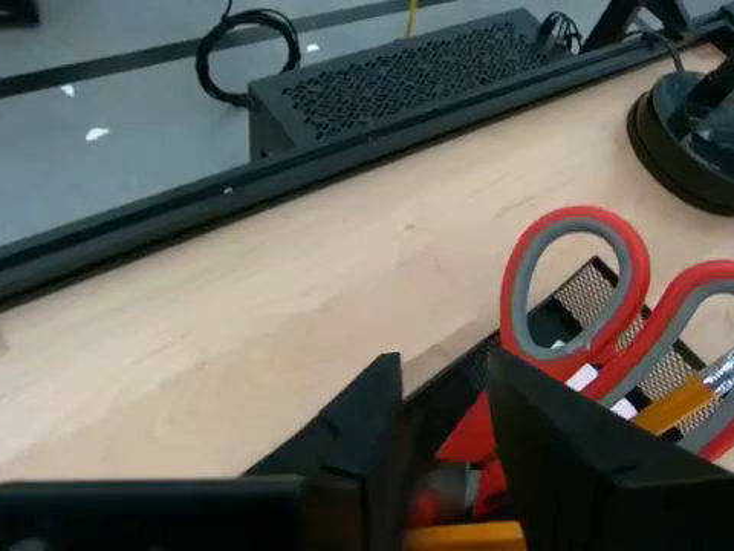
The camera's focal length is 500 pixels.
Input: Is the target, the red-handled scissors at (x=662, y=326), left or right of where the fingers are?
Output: Right
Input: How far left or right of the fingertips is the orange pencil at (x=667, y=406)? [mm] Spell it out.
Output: Right sixty-two millimetres
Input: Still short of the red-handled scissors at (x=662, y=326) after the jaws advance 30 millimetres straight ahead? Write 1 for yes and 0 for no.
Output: 0
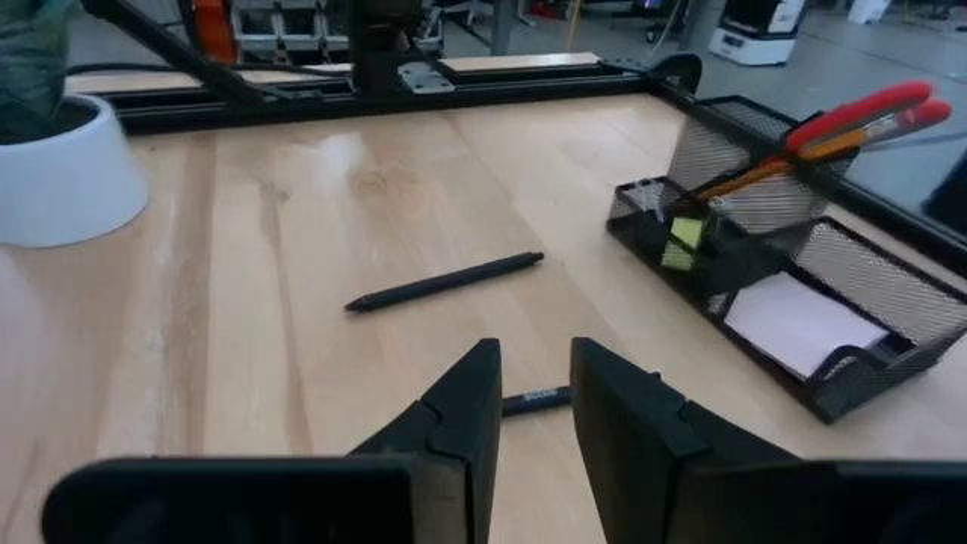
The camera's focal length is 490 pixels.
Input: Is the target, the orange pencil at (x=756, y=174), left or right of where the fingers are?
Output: Right
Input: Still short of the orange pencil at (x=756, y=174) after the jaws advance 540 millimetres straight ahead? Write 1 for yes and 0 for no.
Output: 0
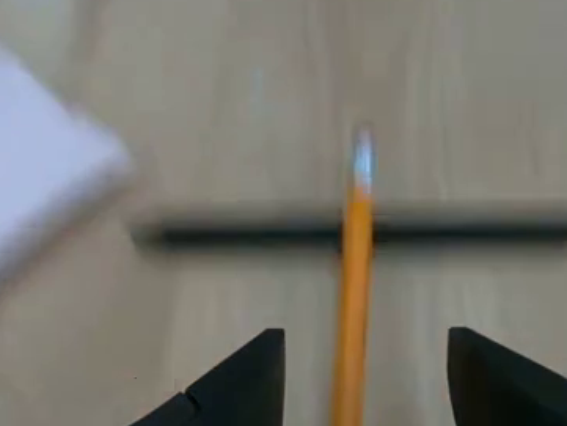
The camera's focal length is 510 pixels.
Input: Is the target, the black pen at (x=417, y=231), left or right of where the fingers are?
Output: Right
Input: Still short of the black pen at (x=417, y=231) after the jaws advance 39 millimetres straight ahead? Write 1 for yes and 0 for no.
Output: 1
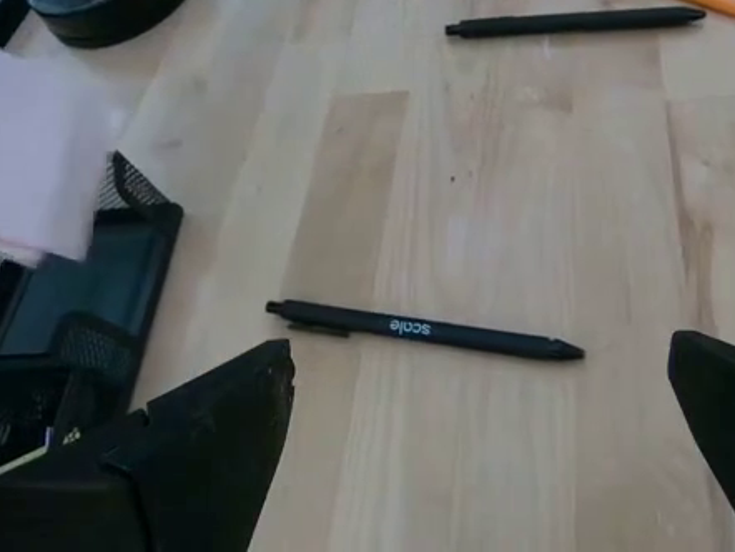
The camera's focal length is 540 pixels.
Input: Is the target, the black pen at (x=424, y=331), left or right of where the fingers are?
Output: Left
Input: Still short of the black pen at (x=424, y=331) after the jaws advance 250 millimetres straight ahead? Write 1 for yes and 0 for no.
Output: 0
